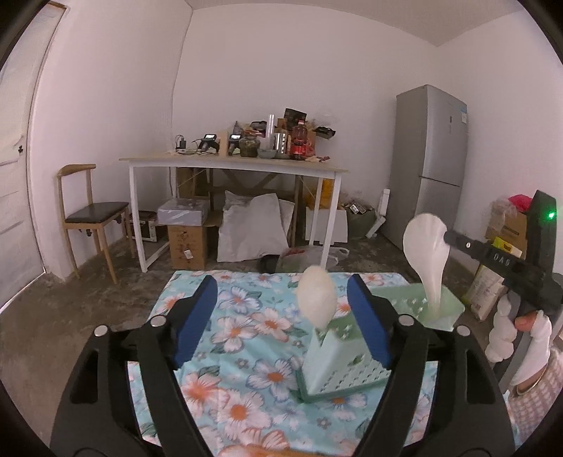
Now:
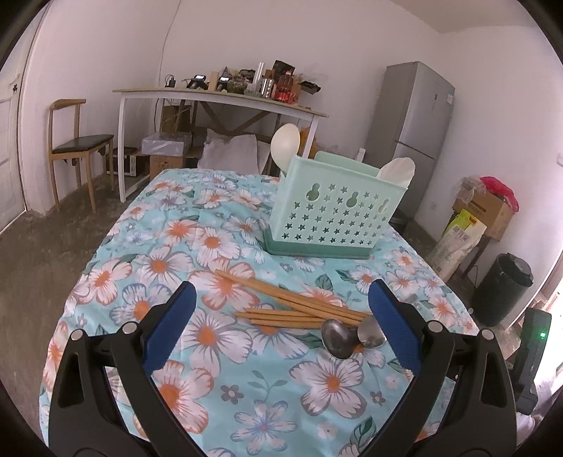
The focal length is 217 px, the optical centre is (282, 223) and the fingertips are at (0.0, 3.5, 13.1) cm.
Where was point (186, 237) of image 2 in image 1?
[209, 404]
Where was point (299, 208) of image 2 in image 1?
[337, 374]
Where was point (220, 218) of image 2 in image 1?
[245, 369]
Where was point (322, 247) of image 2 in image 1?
[364, 385]
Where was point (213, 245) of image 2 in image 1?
[240, 417]
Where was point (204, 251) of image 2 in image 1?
[232, 424]
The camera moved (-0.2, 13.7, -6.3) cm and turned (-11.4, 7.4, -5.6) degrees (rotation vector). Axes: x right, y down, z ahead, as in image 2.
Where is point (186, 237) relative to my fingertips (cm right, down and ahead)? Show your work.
In image 1: (209, 404)
Lens distortion: too large to triangulate
Estimated depth ≈ 25.2 cm
Right of the camera ≈ -12.0 cm
Down from the camera ≈ 1.7 cm
From the fingertips = (right, down, depth) - fingertips = (-12.0, 1.7, 25.2) - (0.0, 3.5, 13.1) = (-12.0, -1.8, 12.1) cm
Between the fingers? no
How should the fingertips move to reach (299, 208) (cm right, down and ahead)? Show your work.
In image 1: (337, 374)
Lens distortion: too large to triangulate
Estimated depth ≈ 27.0 cm
Right of the camera = (x - centre x) * depth / focal length = (299 - 282) * 27.0 / 217 = 2.1 cm
Down from the camera = (y - centre y) * depth / focal length = (208 - 223) * 27.0 / 217 = -1.9 cm
From the fingertips = (right, down, depth) - fingertips = (2.1, -1.9, 27.0) - (0.0, 3.5, 13.1) = (2.1, -5.4, 13.9) cm
Between the fingers? no
